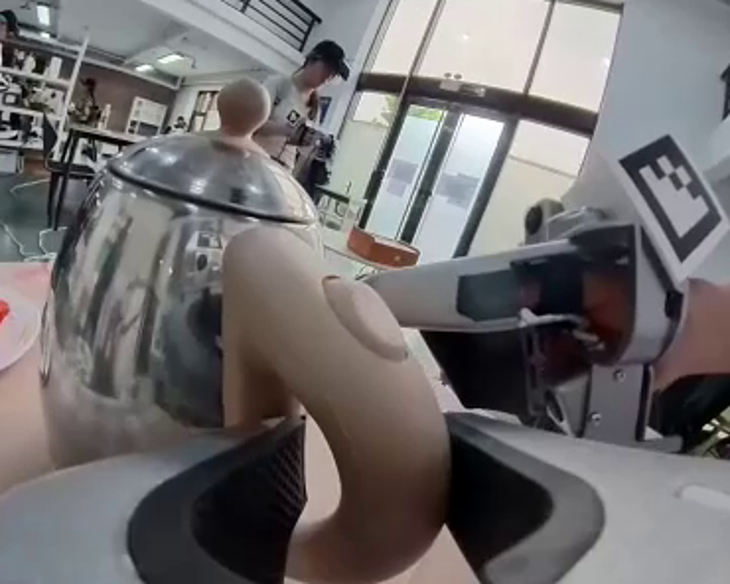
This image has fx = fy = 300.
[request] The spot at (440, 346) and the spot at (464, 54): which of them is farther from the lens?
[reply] The spot at (464, 54)
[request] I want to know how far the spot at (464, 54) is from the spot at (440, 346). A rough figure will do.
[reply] 4.6 m
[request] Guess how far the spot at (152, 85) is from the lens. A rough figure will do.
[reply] 4.1 m
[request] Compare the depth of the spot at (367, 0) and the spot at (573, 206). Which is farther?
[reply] The spot at (367, 0)
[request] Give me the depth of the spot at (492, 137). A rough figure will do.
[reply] 3.2 m
